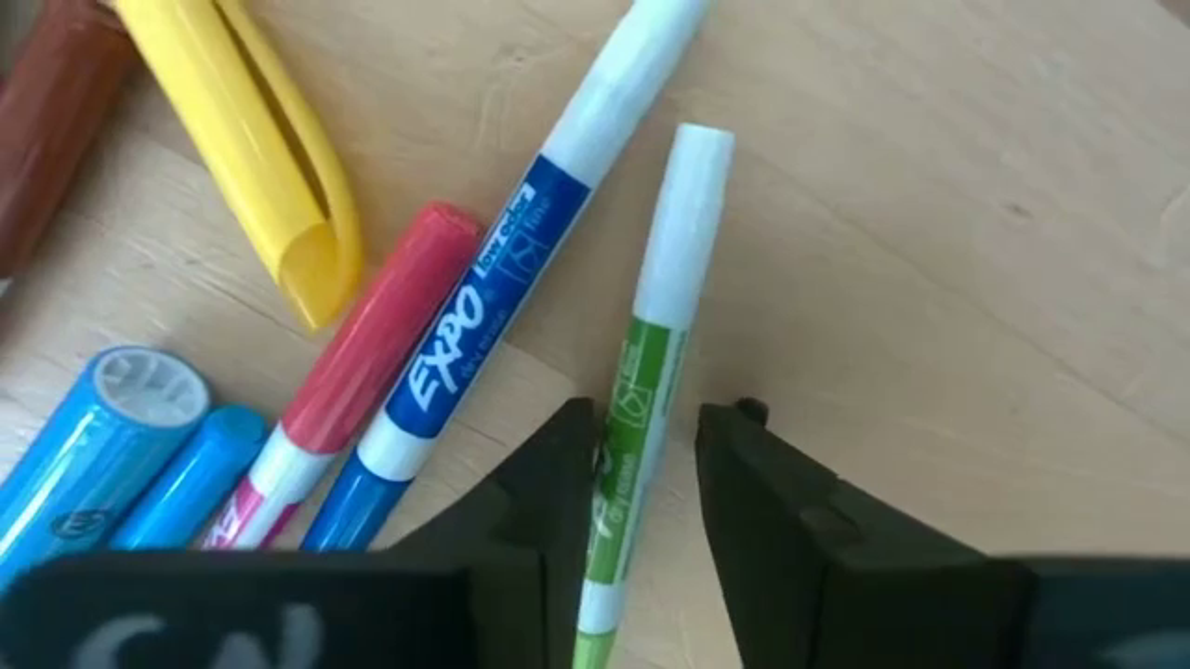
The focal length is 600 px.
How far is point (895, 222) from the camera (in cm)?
9.9
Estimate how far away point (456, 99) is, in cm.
9.5
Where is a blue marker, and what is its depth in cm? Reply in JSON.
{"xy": [638, 58], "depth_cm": 8.7}
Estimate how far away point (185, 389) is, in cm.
10.6
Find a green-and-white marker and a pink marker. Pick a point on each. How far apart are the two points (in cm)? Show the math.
Green-and-white marker: pixel (683, 222), depth ≈ 9.5 cm
Pink marker: pixel (348, 381), depth ≈ 10.0 cm
Difference across the image ≈ 6.1 cm
Depth difference = 10.0 - 9.5 = 0.5 cm
Distance = sqrt(difference across the image^2 + depth difference^2) = sqrt(6.1^2 + 0.5^2) = 6.1 cm
